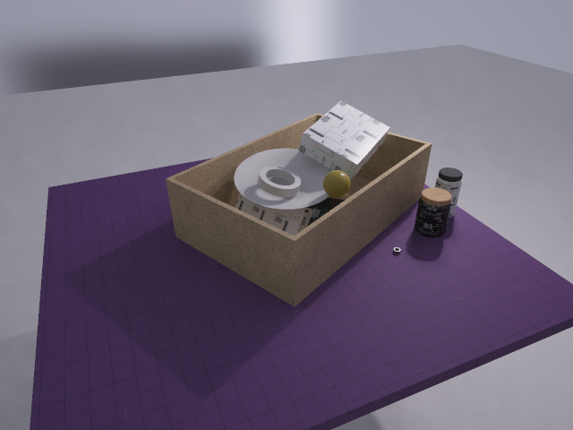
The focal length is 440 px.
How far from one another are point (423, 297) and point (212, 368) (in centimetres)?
46.4

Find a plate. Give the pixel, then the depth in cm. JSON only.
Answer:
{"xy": [289, 161], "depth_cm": 120.3}

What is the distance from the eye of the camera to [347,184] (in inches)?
40.53

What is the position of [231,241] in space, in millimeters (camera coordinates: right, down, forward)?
(-122, 59, 968)

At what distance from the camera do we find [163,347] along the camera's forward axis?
82.6 centimetres

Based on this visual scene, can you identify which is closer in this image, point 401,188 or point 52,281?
point 52,281

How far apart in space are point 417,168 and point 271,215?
0.42m

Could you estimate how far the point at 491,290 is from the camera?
3.117 feet

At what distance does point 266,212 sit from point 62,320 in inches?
20.20

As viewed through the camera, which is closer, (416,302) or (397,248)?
(416,302)

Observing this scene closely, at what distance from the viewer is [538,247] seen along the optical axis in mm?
2243

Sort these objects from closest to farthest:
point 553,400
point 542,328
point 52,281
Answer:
1. point 542,328
2. point 52,281
3. point 553,400

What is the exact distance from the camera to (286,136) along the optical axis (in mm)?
1325

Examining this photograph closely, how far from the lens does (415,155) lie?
1.15m

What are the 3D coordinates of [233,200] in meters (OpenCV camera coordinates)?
(-0.152, -0.042, 1.239)

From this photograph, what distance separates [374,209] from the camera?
3.473ft

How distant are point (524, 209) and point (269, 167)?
2044 millimetres

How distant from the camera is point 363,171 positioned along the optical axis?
1.39 m
